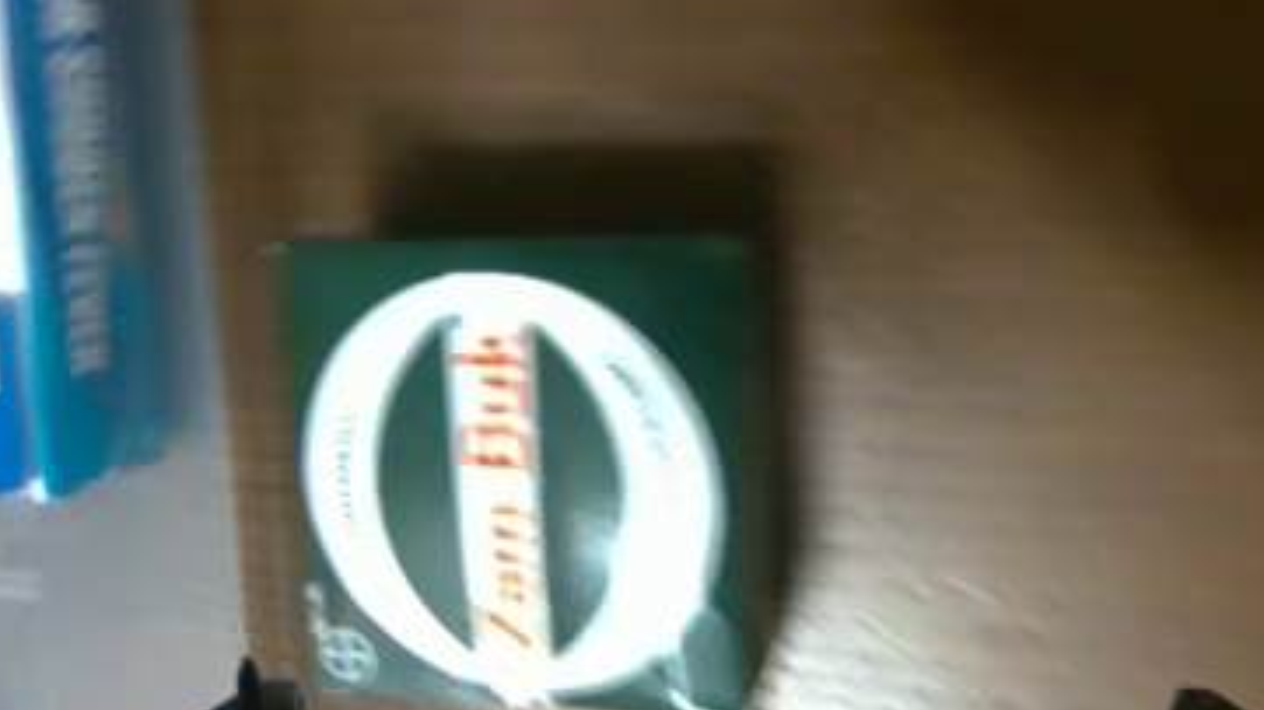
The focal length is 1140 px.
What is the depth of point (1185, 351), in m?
0.147
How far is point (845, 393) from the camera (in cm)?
15.8
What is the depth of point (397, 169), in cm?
16.7
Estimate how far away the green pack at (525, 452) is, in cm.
15.1
